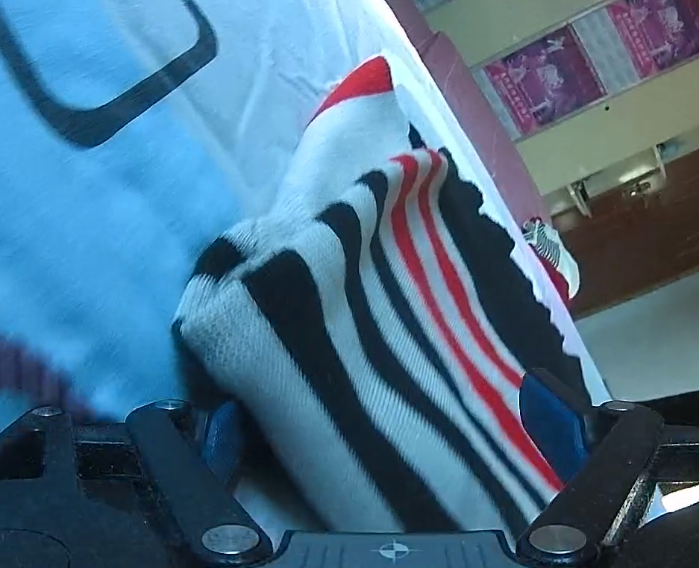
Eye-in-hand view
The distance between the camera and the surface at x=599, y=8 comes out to 212 centimeters.
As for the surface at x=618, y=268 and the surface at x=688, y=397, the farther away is the surface at x=618, y=268.
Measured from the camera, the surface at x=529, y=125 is 254 centimeters away.
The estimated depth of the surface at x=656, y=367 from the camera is 307 centimeters.
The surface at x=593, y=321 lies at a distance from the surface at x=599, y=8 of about 227 centimeters.
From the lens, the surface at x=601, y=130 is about 246 centimeters away.
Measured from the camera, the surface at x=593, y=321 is 370 centimeters away.
